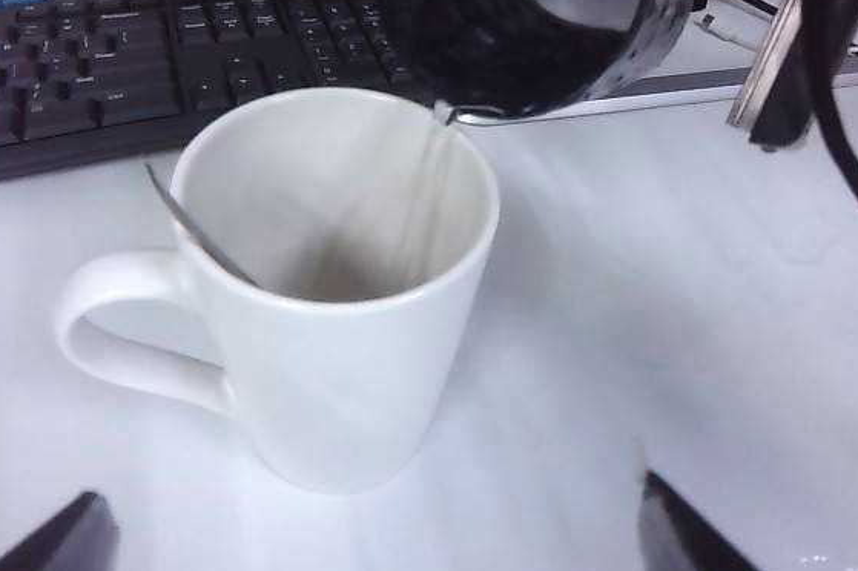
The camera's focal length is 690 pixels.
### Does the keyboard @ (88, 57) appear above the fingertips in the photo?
Yes

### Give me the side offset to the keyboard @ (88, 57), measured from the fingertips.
17.4 centimetres to the left

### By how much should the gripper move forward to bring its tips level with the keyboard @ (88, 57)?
Around 29.4 centimetres

